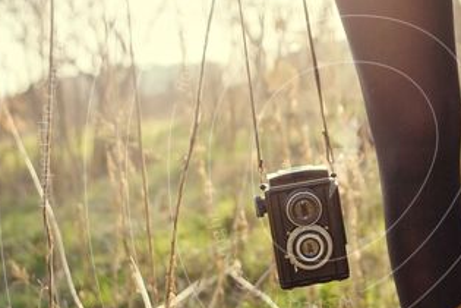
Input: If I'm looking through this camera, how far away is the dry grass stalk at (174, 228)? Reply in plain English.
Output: From where the picture was taken, the dry grass stalk at (174, 228) is about 149.9 centimetres away.
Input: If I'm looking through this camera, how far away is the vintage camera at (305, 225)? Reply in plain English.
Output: From where the picture was taken, the vintage camera at (305, 225) is about 137.5 centimetres away.
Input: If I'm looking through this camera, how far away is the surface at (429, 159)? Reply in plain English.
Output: From where the picture was taken, the surface at (429, 159) is about 127.7 centimetres away.
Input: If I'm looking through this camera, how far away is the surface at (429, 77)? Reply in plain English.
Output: From where the picture was taken, the surface at (429, 77) is about 127.3 centimetres away.
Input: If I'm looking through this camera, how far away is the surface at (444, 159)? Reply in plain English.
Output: From where the picture was taken, the surface at (444, 159) is about 127.8 centimetres away.
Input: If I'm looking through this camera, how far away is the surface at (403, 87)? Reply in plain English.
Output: From where the picture was taken, the surface at (403, 87) is about 127.3 centimetres away.
